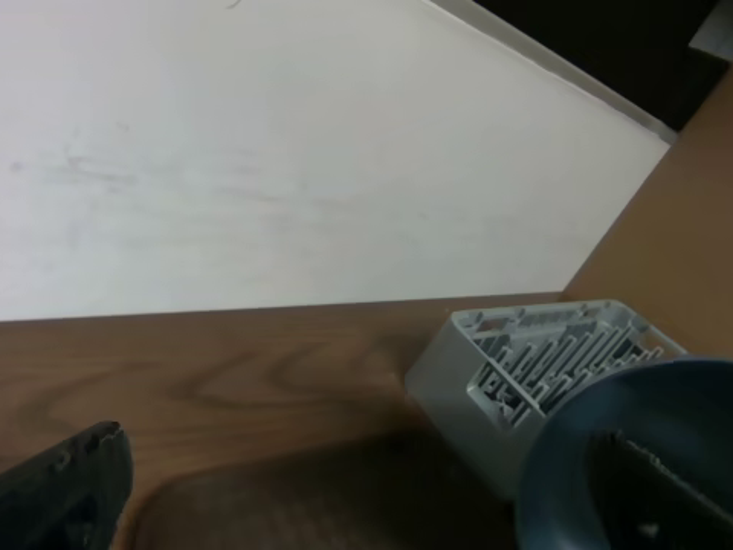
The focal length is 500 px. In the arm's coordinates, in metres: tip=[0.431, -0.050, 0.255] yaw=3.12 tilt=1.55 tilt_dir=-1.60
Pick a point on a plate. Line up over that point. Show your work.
Plate: at (692, 460)
Going straight down, the gripper lands: below the image
Error right in the image: about 0.254 m
Error up in the image: about 0.149 m
Image right, in the arm's axes = (cos(yaw), sin(yaw)) = (cos(3.12), sin(3.12)) = (-1.000, 0.022)
Image up, in the arm's axes = (-sin(yaw), cos(yaw)) = (-0.022, -1.000)
Move = error right * image right + error up * image up = 0.254 * (-1.000, 0.022) + 0.149 * (-0.022, -1.000) = (-0.257, -0.143) m
New position = tip + move = (0.431, -0.050) + (-0.257, -0.143) = (0.174, -0.193) m
Length of the move = sqrt((-0.257)^2 + (-0.143)^2) = 0.294 m
Lined up before the move (within 0.02 m)? 0.294 >= 0.02, so no
